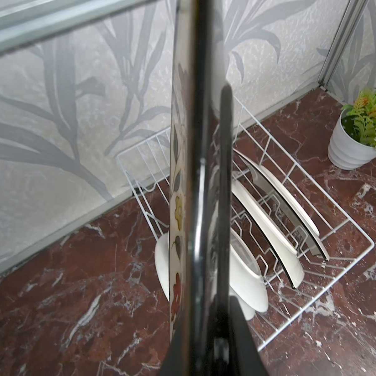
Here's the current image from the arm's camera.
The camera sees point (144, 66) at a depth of 408 mm.
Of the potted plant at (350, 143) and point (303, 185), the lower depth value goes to the potted plant at (350, 143).
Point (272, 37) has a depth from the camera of 499 mm.
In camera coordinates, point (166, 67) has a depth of 430 mm.
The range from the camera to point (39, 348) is 463 mm.
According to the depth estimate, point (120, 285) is 491 mm from the camera.
